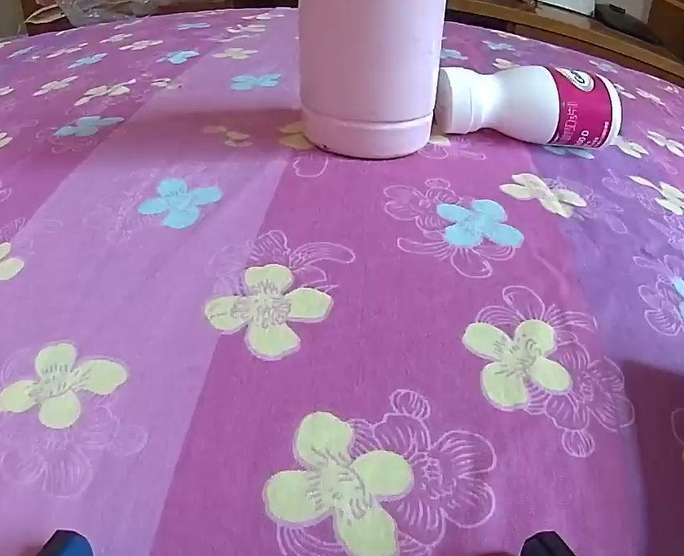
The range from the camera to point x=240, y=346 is 15.0 cm.
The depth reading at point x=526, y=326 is 16.4 cm.
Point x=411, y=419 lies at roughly 13.3 cm from the camera.
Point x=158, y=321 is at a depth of 15.7 cm.
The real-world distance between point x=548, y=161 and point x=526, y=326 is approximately 14.5 cm.
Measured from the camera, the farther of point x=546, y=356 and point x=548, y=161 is point x=548, y=161.
